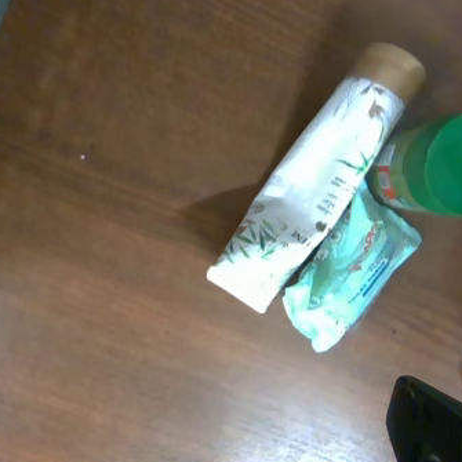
[request] Scanning sideways across the image, starting from which edge, left or right, would the packet seen at (373, 240) turn up later?
[reply] left
[request] Measured horizontally, which side edge of the photo is a longer distance from the packet seen at (373, 240): left or right?
[reply] left
